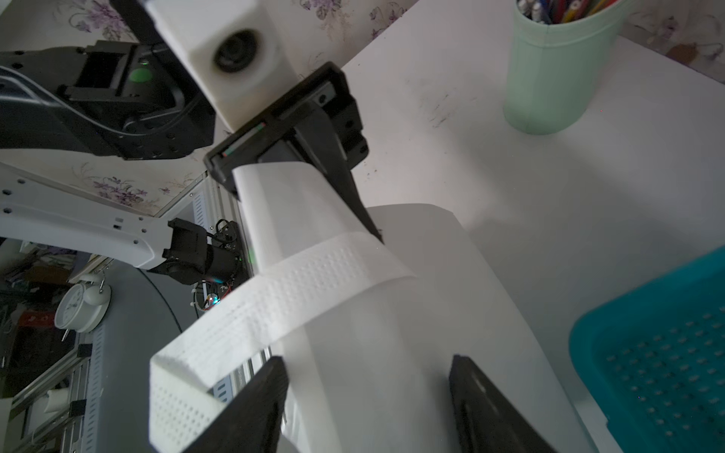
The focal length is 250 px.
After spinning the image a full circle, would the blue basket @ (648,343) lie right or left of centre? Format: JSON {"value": "right"}
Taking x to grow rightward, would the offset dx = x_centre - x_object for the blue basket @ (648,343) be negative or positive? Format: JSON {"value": "negative"}
